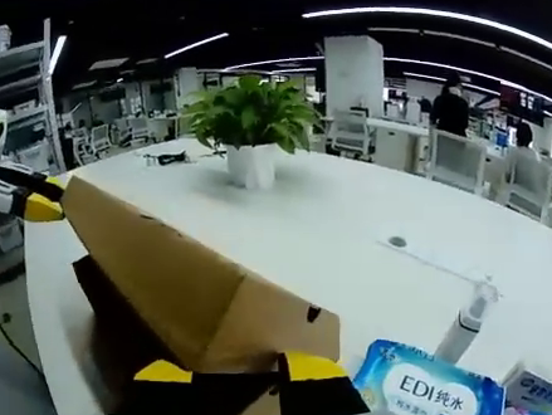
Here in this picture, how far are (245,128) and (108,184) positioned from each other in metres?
0.626

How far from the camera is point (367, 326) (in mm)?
304

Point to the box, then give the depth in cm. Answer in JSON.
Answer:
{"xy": [132, 343], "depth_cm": 26.1}

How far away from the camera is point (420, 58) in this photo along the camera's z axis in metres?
4.587

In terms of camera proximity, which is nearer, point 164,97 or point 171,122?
point 171,122

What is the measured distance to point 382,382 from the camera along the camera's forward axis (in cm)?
19.4

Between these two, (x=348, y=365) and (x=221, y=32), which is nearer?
(x=348, y=365)

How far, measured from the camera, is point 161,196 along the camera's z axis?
2.424 feet

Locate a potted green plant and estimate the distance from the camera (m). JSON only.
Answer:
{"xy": [250, 116], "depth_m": 0.614}

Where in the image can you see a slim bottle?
[465, 318]

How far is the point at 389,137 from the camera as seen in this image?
288.0 centimetres

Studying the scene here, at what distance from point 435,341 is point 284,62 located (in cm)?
657.8

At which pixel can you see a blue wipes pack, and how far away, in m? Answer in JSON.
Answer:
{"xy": [428, 405], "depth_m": 0.161}

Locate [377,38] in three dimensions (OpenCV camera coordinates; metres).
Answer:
(2.262, -3.625, 4.505)

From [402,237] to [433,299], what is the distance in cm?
19.4

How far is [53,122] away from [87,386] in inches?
85.00

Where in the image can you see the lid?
[176, 268]

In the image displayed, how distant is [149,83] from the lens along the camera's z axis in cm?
587.9

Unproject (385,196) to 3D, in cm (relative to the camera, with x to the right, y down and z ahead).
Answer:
(32.1, -3.8, 73.2)

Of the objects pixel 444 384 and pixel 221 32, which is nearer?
pixel 444 384

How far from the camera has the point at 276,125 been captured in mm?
663

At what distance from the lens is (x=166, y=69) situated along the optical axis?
5754 mm
